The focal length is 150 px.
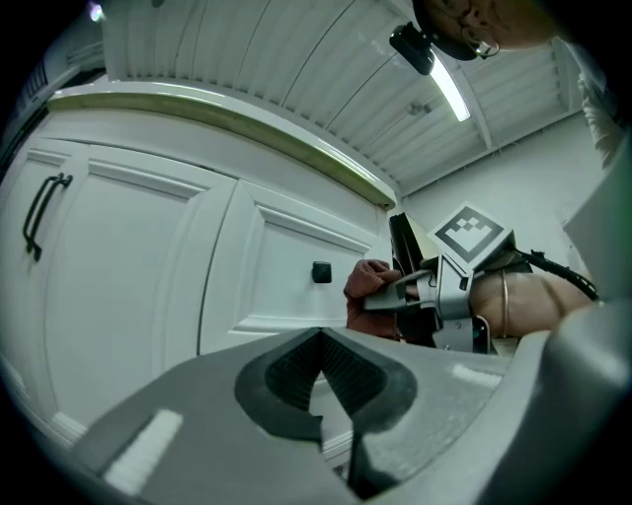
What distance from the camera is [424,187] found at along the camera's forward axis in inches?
89.53

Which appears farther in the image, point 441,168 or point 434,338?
point 441,168

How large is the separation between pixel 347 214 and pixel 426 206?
274.3 centimetres

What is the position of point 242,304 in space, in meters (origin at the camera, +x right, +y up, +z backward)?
(-0.086, -0.060, -0.157)

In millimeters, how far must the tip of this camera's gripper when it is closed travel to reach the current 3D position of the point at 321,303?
109

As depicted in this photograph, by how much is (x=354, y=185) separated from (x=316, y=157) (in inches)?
4.16

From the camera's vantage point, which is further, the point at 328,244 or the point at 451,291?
the point at 328,244

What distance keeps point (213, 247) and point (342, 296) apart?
200 millimetres

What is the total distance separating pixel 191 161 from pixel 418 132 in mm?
2647

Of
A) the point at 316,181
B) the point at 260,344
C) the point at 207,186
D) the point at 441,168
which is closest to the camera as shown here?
the point at 260,344

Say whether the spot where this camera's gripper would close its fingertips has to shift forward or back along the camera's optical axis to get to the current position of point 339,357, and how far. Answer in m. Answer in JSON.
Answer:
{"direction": "back", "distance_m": 0.027}

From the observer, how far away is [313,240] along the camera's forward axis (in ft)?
0.772

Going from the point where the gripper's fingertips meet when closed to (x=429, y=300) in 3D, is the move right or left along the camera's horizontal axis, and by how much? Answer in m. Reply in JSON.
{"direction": "right", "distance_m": 0.107}

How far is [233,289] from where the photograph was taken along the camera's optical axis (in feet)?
0.509

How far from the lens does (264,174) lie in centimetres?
21.1

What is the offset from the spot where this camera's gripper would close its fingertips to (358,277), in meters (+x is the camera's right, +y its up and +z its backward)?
(0.043, 0.023, -0.065)

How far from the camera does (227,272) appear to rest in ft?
0.511

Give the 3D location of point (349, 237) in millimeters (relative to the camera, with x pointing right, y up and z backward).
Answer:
(60, 29, -268)

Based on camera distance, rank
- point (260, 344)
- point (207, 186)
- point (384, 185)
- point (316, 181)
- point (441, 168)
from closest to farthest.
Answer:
point (260, 344), point (207, 186), point (316, 181), point (384, 185), point (441, 168)

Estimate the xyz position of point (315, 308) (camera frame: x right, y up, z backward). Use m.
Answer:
(-0.002, -0.081, -0.210)

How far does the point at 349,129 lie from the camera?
172.9 centimetres

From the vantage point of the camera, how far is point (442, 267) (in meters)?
0.115

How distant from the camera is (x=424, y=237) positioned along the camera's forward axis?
1.784 m

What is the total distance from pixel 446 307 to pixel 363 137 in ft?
8.216

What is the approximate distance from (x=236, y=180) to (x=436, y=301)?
0.900ft

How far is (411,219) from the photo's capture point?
1.773 metres

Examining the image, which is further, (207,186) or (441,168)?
(441,168)
